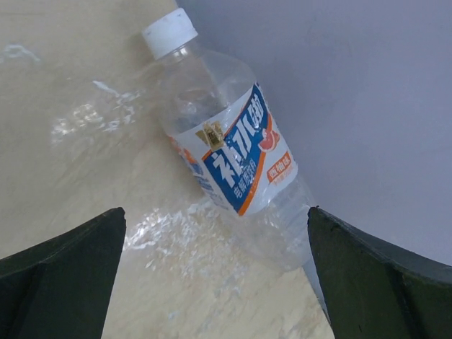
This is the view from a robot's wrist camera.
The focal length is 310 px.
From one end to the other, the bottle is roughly 193 mm.
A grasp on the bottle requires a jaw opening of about 64 mm.
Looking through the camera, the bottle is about 189 mm away.
